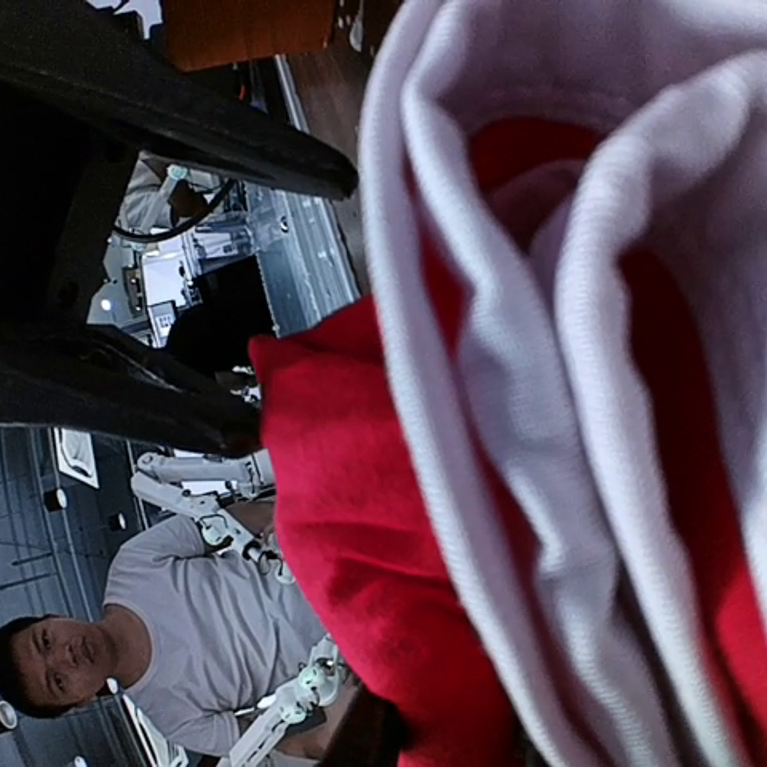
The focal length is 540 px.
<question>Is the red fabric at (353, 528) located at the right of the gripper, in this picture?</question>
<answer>No.</answer>
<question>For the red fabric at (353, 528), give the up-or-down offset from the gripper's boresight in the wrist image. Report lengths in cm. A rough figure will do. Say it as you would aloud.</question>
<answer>Four centimetres up.</answer>
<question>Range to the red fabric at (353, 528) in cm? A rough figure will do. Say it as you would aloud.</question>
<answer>Eight centimetres.</answer>
